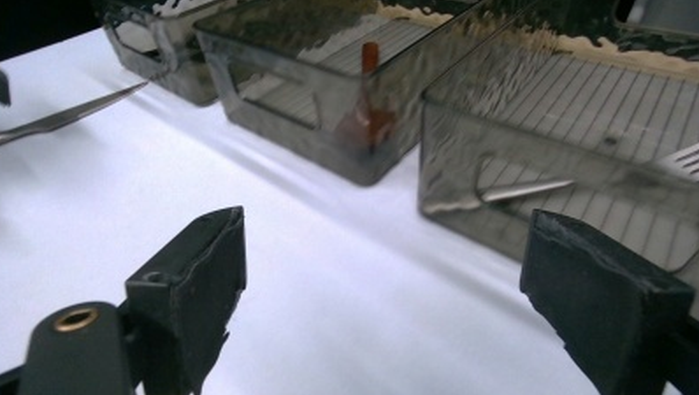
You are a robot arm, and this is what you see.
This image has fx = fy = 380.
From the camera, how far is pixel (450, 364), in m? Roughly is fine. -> around 0.16 m
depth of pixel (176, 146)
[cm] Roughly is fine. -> around 29 cm
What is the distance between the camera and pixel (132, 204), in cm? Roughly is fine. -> around 25 cm
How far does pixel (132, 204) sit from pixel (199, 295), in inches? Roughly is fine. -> around 8 in
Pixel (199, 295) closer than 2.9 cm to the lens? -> no
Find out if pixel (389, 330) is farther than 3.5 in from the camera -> yes
